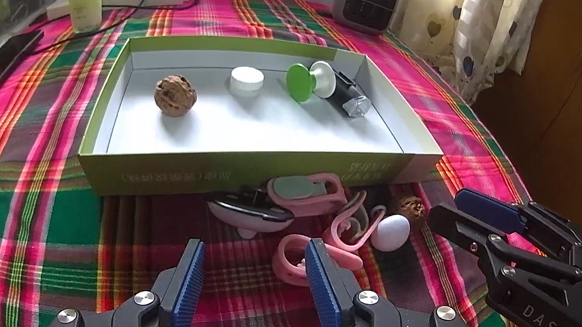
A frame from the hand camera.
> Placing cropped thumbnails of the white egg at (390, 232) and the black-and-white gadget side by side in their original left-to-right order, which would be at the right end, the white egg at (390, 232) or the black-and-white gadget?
the white egg
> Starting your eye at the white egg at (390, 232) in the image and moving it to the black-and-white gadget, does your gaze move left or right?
left
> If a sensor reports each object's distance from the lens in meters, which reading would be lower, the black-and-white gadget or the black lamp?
the black-and-white gadget
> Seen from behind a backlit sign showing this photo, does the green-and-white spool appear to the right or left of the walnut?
left
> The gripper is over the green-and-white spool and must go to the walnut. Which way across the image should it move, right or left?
left
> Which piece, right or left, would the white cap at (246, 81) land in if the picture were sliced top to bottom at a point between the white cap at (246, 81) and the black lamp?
left
